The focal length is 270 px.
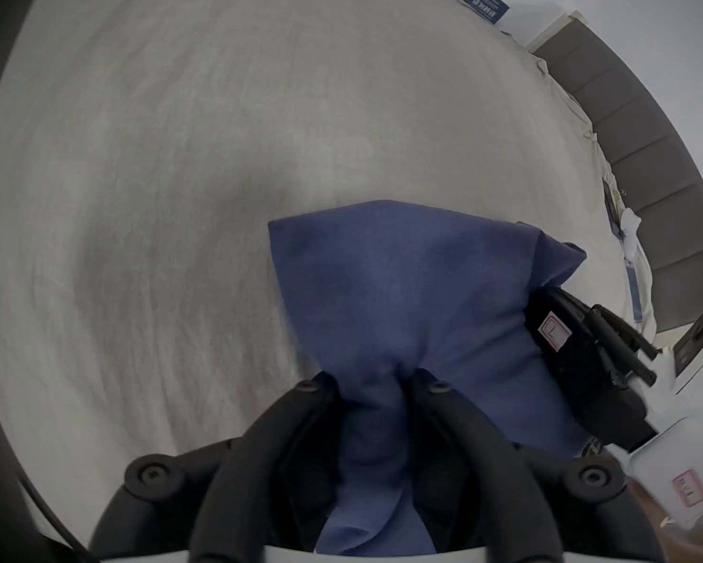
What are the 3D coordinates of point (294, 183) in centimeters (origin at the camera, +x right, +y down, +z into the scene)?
(-3.1, -5.1, 13.2)

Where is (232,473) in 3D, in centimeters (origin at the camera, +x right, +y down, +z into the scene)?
(-2.9, 4.6, 5.0)

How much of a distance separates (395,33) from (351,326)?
0.318m

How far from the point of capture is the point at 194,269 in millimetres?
105

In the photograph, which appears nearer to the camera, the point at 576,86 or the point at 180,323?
the point at 180,323

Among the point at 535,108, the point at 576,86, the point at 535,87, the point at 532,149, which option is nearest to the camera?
the point at 532,149

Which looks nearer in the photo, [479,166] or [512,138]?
[479,166]

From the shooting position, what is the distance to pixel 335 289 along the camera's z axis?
11.7cm

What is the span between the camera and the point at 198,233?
0.108 m

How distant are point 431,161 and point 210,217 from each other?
15.4 centimetres

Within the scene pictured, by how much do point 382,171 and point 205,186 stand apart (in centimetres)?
10.4

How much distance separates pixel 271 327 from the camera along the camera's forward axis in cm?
11.5

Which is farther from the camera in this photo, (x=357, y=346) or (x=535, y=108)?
(x=535, y=108)

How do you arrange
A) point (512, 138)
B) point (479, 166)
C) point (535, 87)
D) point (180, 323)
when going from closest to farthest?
point (180, 323) < point (479, 166) < point (512, 138) < point (535, 87)

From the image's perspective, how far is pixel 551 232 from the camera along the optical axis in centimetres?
24.4

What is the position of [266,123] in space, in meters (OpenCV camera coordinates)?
(-0.051, -0.088, 0.131)

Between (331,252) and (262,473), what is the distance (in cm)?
9.0

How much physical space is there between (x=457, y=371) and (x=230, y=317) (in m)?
0.121

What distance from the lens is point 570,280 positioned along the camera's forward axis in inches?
9.64

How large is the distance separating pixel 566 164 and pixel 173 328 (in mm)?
559

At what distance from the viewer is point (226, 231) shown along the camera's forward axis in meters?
0.114

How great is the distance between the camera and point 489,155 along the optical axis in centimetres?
22.0

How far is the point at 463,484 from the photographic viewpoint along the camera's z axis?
5.4 centimetres
